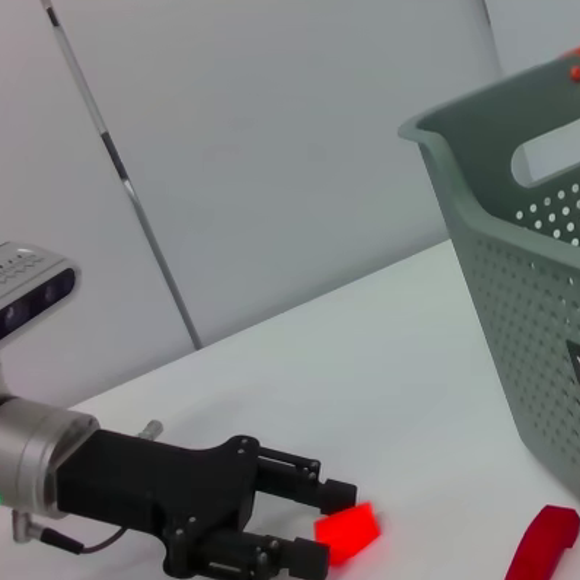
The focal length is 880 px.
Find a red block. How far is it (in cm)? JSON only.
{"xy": [350, 529], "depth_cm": 47.3}
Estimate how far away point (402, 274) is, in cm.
83.9
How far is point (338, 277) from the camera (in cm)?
89.2
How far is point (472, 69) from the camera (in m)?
0.887
